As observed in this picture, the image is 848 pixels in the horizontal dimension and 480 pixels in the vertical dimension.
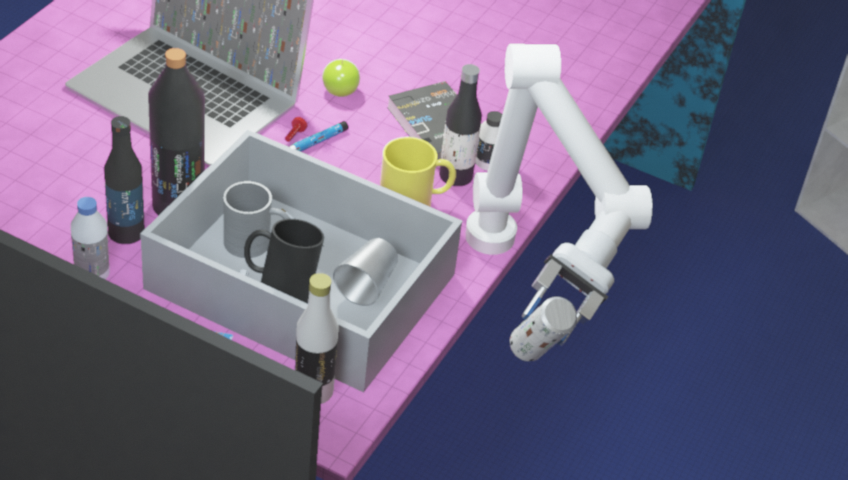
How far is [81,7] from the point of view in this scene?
301.2cm

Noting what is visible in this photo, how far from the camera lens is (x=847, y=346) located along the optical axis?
360.9 cm

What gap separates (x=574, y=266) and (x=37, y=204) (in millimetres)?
929

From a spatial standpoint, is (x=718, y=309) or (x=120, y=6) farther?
(x=718, y=309)

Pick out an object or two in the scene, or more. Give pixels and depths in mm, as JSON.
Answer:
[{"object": "mug", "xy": [413, 169], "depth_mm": 2691}]

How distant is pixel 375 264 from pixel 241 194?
0.857ft

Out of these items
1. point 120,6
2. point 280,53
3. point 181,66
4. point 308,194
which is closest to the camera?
point 181,66

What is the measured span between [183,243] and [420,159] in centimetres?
42.8

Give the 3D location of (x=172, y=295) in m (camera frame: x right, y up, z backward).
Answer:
(-0.391, -0.086, -2.462)

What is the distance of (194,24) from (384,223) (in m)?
0.612

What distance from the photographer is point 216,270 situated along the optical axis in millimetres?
2371

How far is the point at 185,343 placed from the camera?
79.69 inches

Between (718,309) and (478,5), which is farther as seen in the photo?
(718,309)

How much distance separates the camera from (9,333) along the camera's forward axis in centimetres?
221.8

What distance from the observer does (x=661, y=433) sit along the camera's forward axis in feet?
11.052

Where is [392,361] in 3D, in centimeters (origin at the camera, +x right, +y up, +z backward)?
(-4.8, -18.6, -242.6)

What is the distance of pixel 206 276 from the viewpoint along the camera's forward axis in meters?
2.391

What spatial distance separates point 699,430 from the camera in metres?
3.385
